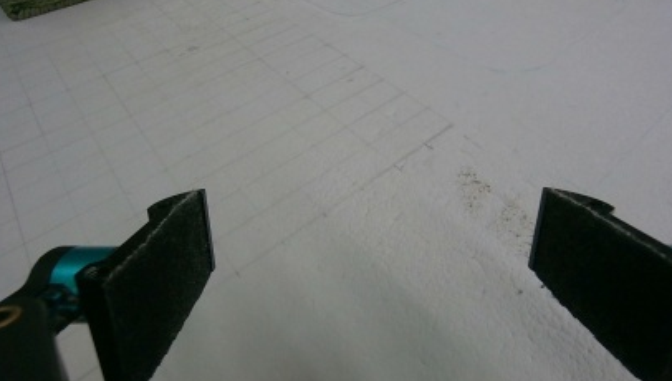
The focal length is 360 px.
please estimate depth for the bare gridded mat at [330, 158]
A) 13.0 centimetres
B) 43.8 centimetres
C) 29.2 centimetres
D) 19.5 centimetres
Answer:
D
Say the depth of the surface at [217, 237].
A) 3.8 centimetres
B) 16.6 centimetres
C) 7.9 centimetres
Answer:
B
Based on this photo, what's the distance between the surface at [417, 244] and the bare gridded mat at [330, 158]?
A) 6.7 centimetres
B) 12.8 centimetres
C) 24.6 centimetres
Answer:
A
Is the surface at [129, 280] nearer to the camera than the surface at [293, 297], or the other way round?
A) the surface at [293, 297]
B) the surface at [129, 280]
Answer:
B
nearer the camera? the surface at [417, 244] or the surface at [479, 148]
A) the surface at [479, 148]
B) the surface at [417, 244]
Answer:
B
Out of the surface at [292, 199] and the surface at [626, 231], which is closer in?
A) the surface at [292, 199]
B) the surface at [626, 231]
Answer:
B
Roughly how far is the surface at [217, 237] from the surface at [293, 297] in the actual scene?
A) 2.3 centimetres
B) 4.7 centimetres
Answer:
B
